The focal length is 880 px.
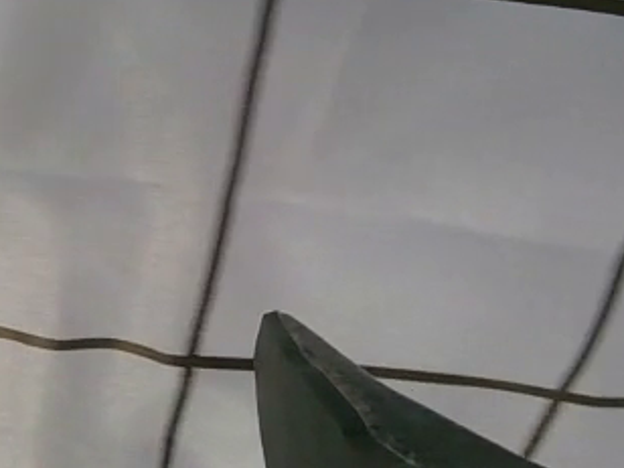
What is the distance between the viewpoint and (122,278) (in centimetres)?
17.1

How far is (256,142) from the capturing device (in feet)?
0.531

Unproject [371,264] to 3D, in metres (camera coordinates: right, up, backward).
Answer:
(0.011, -0.006, -0.181)

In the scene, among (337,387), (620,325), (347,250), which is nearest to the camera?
(337,387)

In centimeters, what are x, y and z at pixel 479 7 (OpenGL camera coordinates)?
(2.7, 3.8, -15.7)

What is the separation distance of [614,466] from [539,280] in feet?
0.198

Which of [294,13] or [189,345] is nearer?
[294,13]

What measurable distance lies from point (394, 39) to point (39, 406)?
10.5 cm

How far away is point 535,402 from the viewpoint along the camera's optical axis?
0.681ft

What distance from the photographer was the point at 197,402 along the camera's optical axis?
19.1 centimetres

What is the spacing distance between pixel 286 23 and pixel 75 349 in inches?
3.14

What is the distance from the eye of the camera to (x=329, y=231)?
0.175m

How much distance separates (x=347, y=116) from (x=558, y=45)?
3.7 cm

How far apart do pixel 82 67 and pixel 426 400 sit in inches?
4.18

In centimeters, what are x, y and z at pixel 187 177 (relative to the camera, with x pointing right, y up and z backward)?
(-2.4, 1.1, -16.3)

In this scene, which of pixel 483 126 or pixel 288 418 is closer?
pixel 288 418

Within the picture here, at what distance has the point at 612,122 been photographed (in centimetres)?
17.4

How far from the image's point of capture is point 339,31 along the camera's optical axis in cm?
15.4

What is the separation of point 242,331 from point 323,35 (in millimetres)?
64

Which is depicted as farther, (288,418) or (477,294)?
(477,294)

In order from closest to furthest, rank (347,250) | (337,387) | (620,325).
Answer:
(337,387) → (347,250) → (620,325)

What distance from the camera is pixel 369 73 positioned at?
6.27 inches

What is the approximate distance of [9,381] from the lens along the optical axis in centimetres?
17.9
